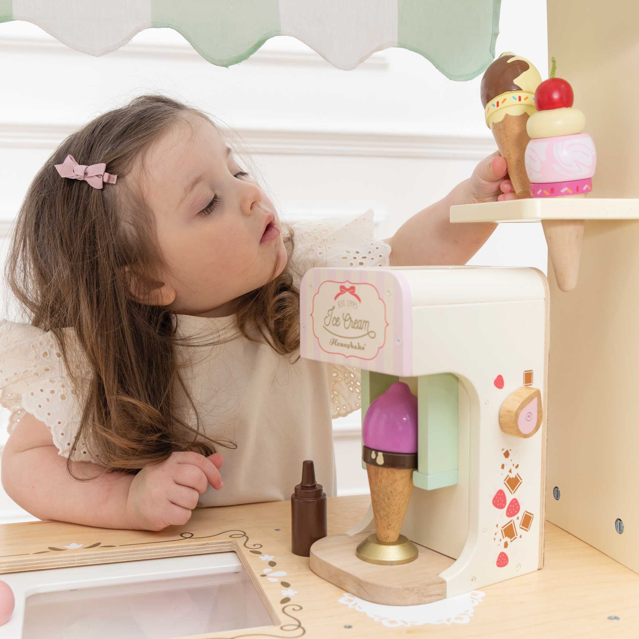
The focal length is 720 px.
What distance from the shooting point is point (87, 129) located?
0.84 metres

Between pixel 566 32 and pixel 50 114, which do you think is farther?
pixel 50 114

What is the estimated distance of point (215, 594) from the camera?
0.59 m

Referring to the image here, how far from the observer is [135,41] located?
4.62 ft

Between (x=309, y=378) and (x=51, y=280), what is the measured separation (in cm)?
35

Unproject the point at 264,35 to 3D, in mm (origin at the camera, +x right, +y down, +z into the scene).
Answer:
(-47, -244, 620)

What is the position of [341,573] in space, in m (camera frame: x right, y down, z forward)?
(0.02, 0.19, 0.54)

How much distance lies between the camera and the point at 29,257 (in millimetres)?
848

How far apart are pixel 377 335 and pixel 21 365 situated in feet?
1.51

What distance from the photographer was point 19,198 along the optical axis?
56.6 inches

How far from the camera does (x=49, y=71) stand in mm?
1409

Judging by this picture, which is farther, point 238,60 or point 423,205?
point 423,205

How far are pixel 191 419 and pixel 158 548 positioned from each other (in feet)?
0.79

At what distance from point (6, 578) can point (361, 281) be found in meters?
0.39

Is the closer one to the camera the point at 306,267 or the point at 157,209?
the point at 157,209

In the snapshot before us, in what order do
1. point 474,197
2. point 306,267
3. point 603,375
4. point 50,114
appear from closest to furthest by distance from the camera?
point 603,375, point 474,197, point 306,267, point 50,114

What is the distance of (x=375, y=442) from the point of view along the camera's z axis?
1.82 ft

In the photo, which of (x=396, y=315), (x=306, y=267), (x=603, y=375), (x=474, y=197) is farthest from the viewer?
(x=306, y=267)

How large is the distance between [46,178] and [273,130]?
0.71 metres

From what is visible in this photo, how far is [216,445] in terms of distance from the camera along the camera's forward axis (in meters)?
0.90

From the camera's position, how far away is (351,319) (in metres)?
0.53

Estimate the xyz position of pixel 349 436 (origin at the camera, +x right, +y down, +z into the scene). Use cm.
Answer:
(7, 26, 163)

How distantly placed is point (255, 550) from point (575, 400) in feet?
1.03
